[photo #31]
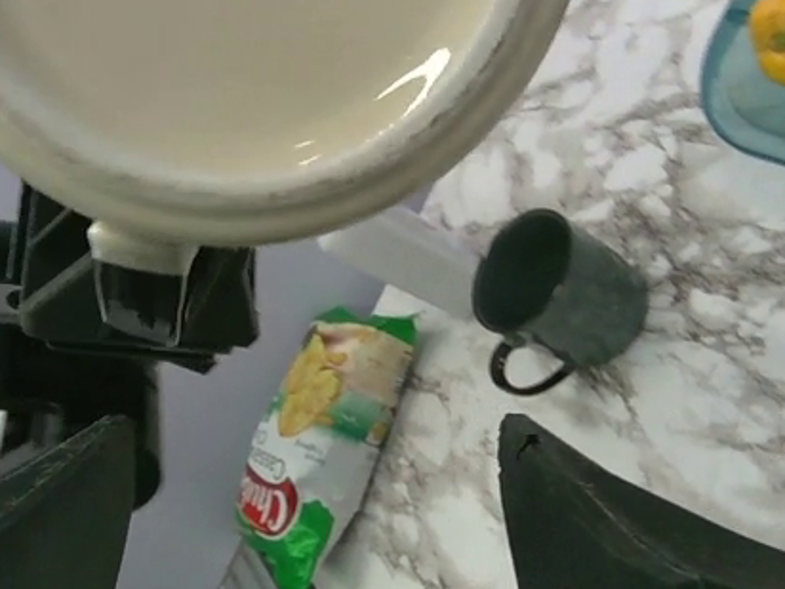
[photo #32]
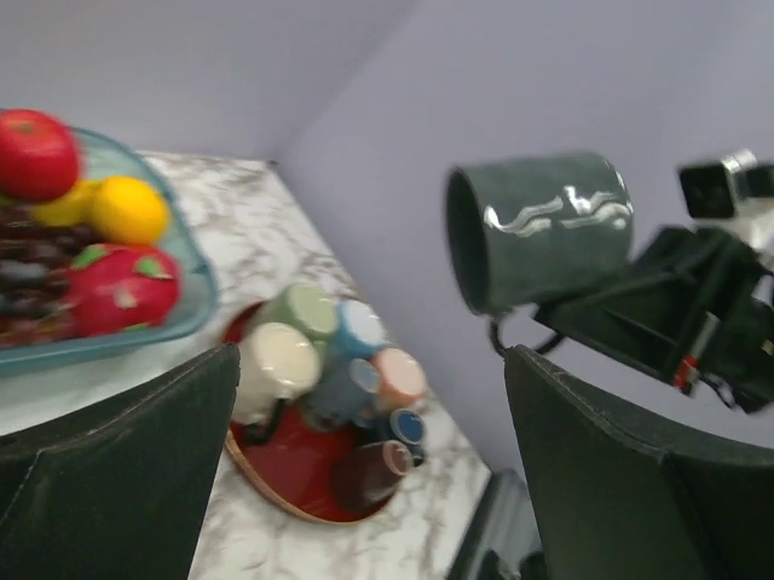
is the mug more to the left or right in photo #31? right
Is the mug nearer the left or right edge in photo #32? right
